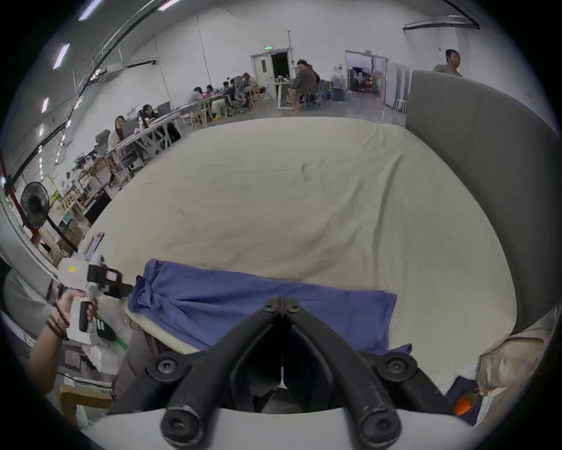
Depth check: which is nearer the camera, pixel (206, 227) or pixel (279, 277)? Pixel (279, 277).
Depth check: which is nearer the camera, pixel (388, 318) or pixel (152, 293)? Pixel (388, 318).
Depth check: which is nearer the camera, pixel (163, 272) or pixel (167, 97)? Pixel (163, 272).
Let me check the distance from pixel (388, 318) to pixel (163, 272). 0.476 m.
